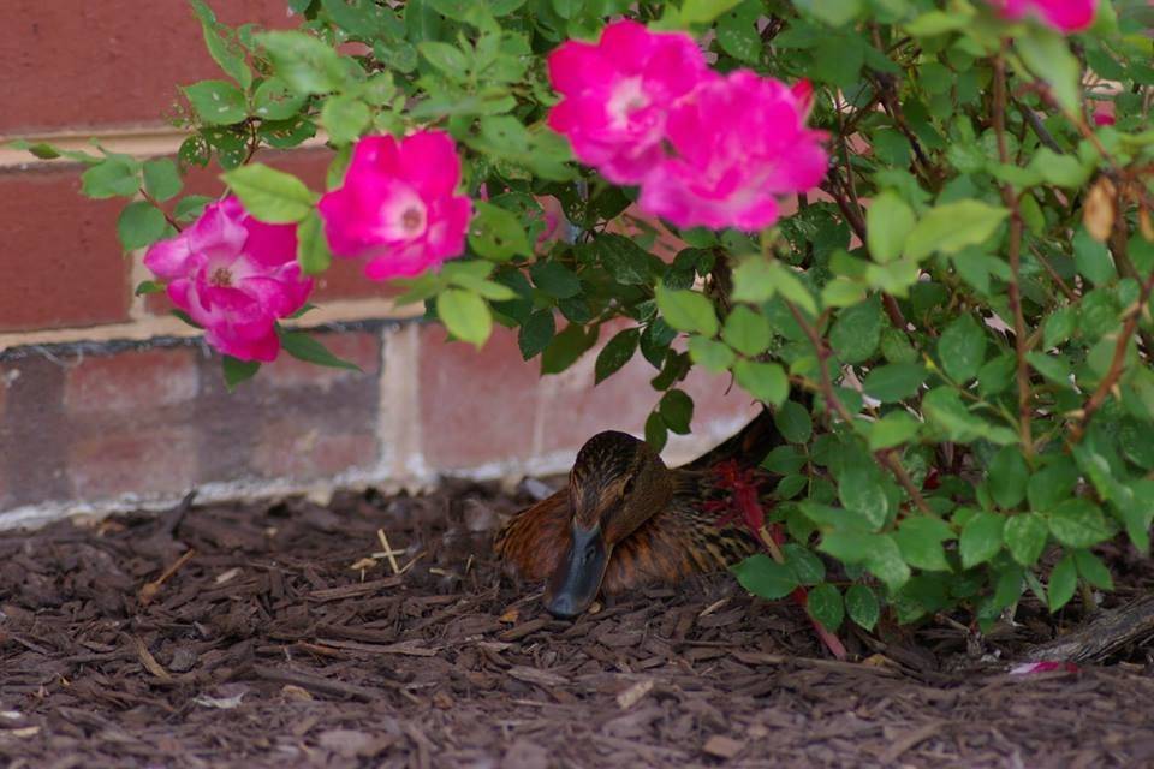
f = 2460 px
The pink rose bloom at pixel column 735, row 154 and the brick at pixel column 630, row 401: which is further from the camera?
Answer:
It's the brick.
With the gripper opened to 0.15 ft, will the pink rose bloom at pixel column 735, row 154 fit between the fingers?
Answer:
nope
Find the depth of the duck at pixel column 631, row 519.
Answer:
I'd say 4.5 ft.
